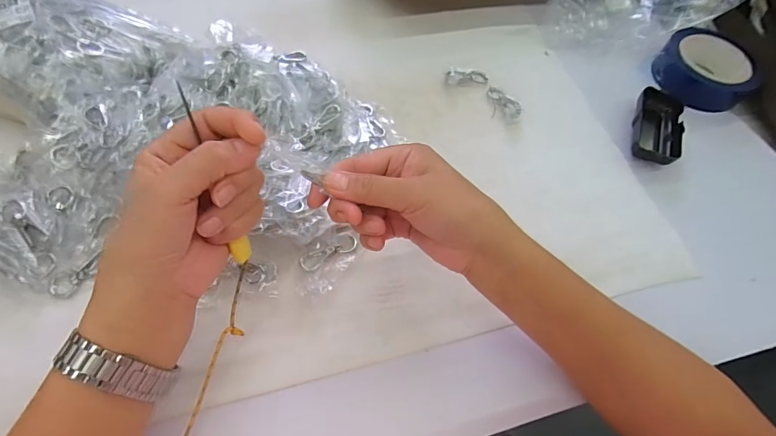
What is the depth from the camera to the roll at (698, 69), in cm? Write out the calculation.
Opposite edges: (670, 38), (751, 94)
Actual span across the view: about 13.0 cm
Span in the image = sqrt((751 - 670)^2 + (94 - 38)^2) = 98 px
Focal length: about 400 px
Depth = focal length * actual span / span in the image = 400 * 13.0 / 98 = 53.1 cm
